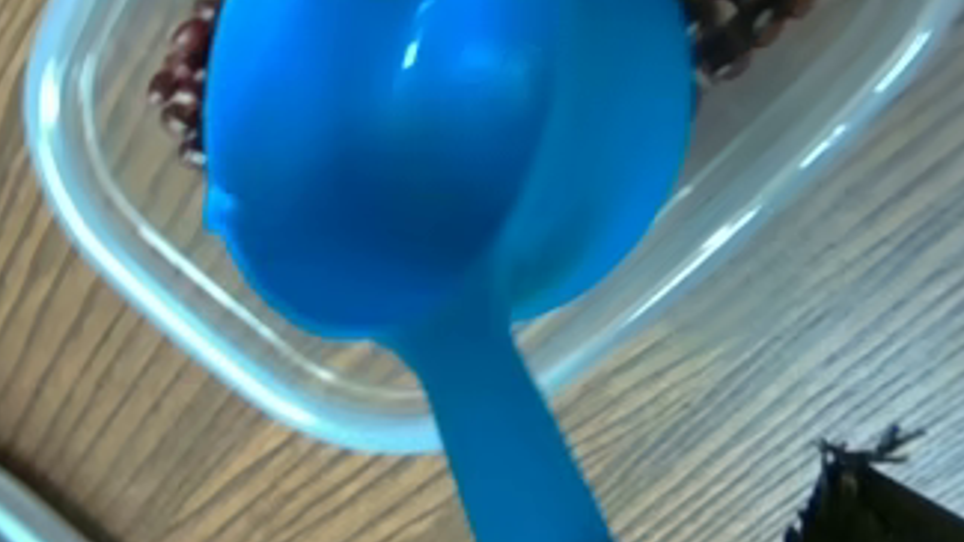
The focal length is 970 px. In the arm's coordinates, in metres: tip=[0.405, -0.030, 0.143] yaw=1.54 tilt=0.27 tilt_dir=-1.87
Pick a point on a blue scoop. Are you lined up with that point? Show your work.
Blue scoop: at (450, 96)
Going straight down, the gripper lands at: (492, 168)
Error right in the image ≈ -0.008 m
Error up in the image ≈ 0.012 m
Image right, in the arm's axes = (cos(yaw), sin(yaw)) = (cos(1.54), sin(1.54)) = (0.031, 1.000)
Image up, in the arm's axes = (-sin(yaw), cos(yaw)) = (-1.000, 0.031)
Move = error right × image right + error up × image up = -0.008 × (0.031, 1.000) + 0.012 × (-1.000, 0.031) = (-0.012, -0.008) m
Goal = tip + move = (0.405, -0.030) + (-0.012, -0.008) = (0.393, -0.038) m
Distance to move = √((-0.012)² + (-0.008)²) = 0.014 m
Lined up (within 0.02 m)? 0.014 < 0.02, so yes
